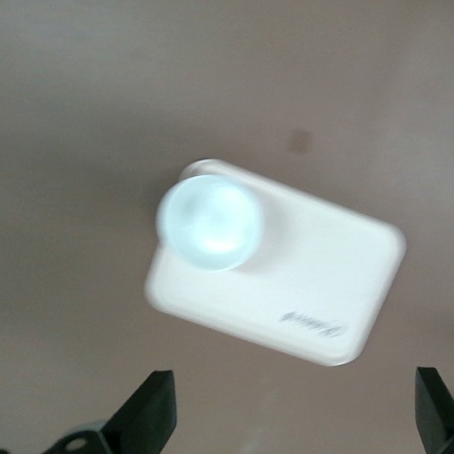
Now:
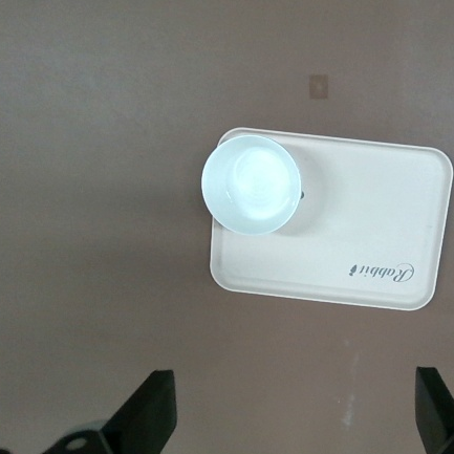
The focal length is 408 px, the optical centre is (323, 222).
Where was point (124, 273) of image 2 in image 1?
[58, 267]
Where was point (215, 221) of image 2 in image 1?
[166, 244]
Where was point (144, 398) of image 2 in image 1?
on the gripper
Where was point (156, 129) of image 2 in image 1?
[129, 136]
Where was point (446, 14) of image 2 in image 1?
[431, 110]
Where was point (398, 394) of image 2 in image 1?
[301, 436]
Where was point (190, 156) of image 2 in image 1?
[157, 172]
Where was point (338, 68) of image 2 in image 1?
[322, 130]
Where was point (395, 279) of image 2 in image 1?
[325, 333]
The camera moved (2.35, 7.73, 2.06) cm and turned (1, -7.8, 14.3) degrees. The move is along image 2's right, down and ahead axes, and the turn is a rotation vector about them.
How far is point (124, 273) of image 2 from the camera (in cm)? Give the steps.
In image 1: (58, 267)
Lens distortion: small
Without the rotation = (58, 267) rotated by (-1, 7.8, -14.3) degrees = (148, 324)
Parallax in y = 324 - 273 = 51 px
Pixels from centre = 324 - 222 = 102 px
Depth = (focal length * move down - pixels from centre * move ahead) / parallax = (408 * 7.73 - 102 * 2.06) / 51 = (3153.84 - 210.12) / 51 = 2943.72 / 51 = 57.7 cm
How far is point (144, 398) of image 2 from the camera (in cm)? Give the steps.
In image 1: it moves with the camera, so can't triangulate
Depth by eye ≈ 12.7 cm
